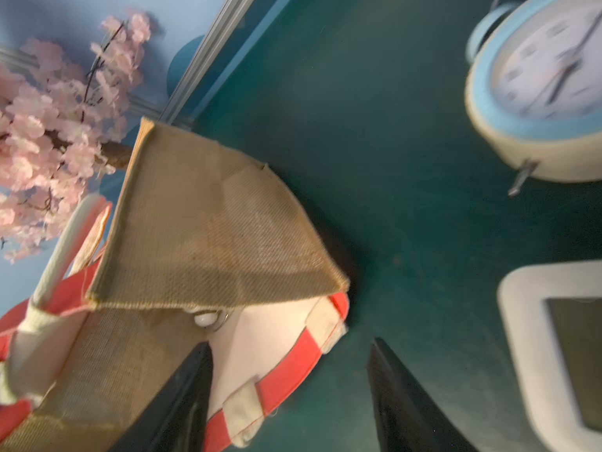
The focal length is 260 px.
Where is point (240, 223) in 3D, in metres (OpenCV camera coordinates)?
(-0.059, -0.003, 0.248)

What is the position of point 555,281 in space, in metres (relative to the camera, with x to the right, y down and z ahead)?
(0.114, 0.023, 0.129)

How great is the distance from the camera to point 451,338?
19.3cm

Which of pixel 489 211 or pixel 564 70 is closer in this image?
pixel 564 70

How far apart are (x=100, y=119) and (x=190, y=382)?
1.904ft

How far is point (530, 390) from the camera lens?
0.13m

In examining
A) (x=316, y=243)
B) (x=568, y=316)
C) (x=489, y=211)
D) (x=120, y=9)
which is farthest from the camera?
(x=120, y=9)

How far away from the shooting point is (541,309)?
0.13 meters

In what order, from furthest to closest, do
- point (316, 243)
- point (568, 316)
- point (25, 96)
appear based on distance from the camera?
point (25, 96) > point (316, 243) > point (568, 316)

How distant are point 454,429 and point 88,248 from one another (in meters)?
0.29

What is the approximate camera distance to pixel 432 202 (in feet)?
0.71

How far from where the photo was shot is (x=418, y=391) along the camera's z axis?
0.08m

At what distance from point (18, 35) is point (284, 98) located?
1.996 feet

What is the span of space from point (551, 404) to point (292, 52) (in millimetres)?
461

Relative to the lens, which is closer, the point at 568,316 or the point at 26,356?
the point at 568,316

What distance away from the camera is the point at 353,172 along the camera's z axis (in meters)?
0.28

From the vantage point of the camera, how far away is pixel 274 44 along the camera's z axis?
0.47m

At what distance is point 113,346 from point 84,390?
4.5 cm

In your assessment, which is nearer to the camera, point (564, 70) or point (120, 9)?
point (564, 70)

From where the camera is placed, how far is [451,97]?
0.22 metres

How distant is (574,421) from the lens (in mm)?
120

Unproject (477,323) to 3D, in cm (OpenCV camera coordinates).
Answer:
(11.4, 5.9, 18.4)

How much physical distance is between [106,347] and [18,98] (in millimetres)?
385
